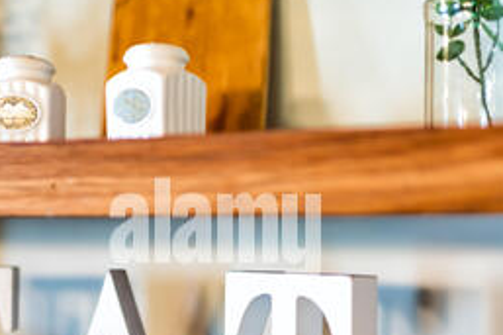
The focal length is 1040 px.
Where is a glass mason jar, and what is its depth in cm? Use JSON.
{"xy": [474, 46], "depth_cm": 83.3}
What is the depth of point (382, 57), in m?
0.923
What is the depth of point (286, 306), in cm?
78.1
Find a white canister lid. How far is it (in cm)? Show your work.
Pixel: (155, 55)
Edges: (124, 55), (188, 55)
Size in pixels = 188 - 124 = 64 px
Physical size ≈ 5.1 cm
Depth = focal length · physical size / size in pixels = 1040 · 5.1 / 64 = 82.9 cm
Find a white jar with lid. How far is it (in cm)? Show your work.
Pixel: (155, 95)
Edges: (106, 108), (202, 81)
Size in pixels = √((202 - 106)² + (108 - 81)²) = 100 px
Physical size ≈ 7.8 cm
Depth = focal length · physical size / size in pixels = 1040 · 7.8 / 100 = 81.1 cm
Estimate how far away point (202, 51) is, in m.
0.940
